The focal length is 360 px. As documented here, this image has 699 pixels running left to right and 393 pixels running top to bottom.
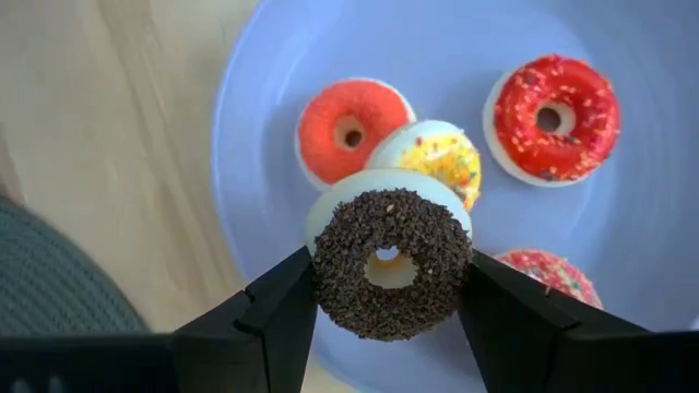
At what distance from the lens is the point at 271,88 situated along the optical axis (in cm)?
14.6

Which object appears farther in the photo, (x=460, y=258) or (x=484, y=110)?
(x=484, y=110)

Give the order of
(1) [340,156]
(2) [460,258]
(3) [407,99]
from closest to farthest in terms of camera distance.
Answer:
(2) [460,258] < (1) [340,156] < (3) [407,99]

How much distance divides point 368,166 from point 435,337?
0.074m

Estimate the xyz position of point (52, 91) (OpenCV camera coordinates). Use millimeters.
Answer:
(-148, -52, 172)

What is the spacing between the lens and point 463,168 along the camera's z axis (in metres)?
0.123

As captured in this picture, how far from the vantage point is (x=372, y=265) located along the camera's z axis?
9.8 centimetres

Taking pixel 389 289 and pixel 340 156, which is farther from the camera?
pixel 340 156

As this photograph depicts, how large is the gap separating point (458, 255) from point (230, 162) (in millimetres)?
94

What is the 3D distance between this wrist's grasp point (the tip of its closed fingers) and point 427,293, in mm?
18

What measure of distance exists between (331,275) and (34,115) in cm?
18.1

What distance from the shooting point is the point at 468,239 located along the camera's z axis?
9.0 cm

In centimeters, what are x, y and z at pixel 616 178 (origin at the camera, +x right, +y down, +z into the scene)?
(10.5, -0.8, 14.2)

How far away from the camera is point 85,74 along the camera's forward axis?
0.564ft

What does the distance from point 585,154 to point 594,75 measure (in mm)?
30

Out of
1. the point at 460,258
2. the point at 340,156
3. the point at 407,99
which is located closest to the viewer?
the point at 460,258

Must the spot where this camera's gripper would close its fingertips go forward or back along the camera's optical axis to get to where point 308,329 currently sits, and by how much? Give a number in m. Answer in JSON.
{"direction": "back", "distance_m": 0.019}

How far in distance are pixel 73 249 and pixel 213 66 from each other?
0.351 ft

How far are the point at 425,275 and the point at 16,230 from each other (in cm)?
19.1

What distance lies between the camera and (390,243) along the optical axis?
91 millimetres

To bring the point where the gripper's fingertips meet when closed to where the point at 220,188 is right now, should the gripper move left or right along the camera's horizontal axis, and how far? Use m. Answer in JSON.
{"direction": "left", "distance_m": 0.062}

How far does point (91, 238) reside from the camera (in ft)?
0.539

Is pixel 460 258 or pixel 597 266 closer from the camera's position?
pixel 460 258

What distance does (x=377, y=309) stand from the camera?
96mm

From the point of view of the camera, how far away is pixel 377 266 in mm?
98

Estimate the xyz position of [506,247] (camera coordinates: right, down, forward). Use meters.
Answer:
(0.061, 0.020, 0.145)

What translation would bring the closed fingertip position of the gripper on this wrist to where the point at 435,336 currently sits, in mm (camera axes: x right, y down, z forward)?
(21, 36, 31)
